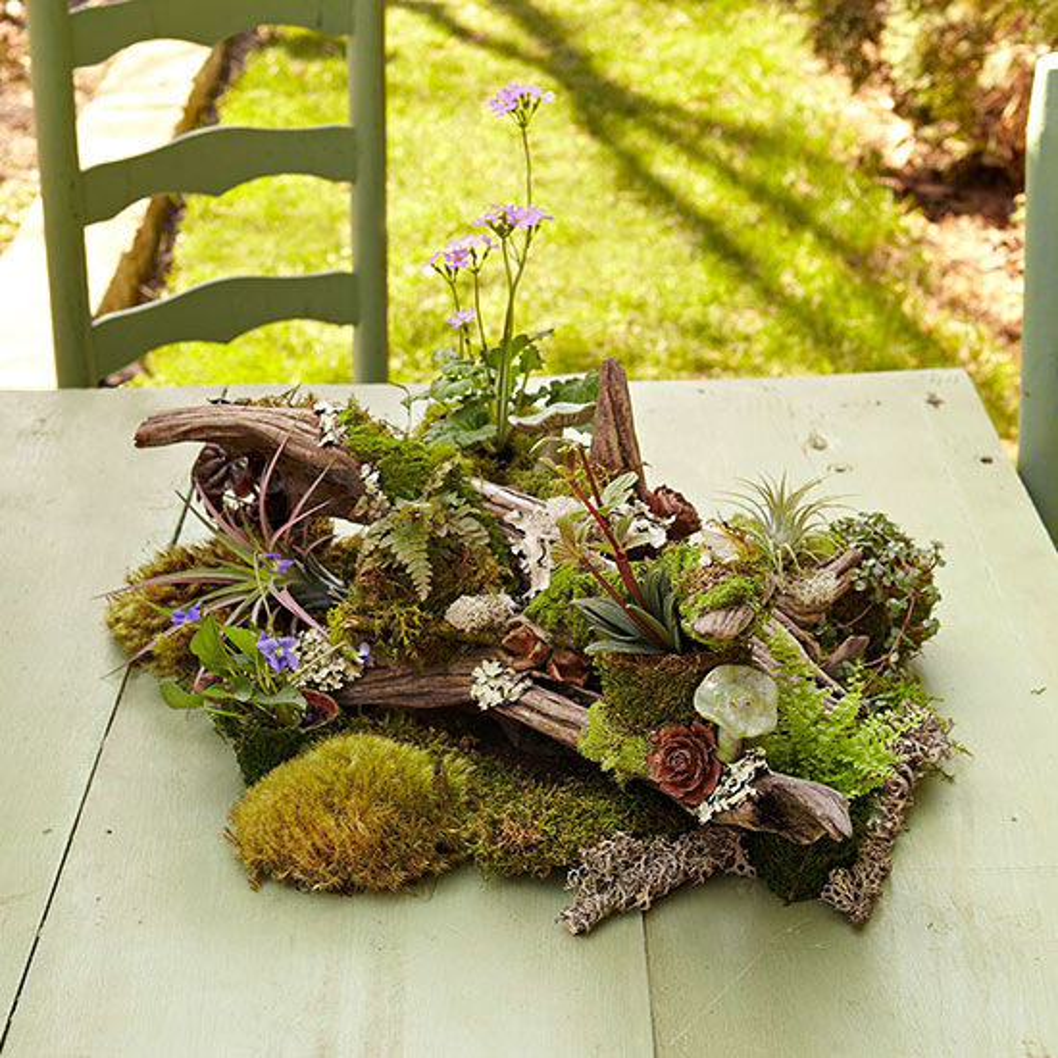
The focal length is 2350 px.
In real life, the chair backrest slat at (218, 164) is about 0.30 meters long.
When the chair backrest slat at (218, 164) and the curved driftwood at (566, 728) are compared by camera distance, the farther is the chair backrest slat.
